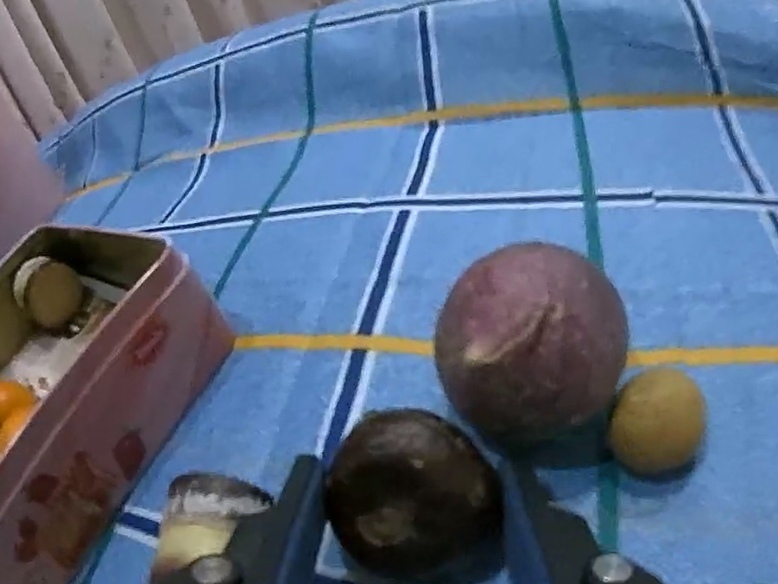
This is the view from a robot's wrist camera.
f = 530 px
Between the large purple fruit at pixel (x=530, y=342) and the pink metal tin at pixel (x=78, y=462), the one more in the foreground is the large purple fruit.
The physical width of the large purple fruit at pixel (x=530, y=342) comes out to 0.047 meters.
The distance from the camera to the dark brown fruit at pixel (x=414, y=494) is 0.106 meters.
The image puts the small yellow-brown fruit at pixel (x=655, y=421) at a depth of 0.113 meters.
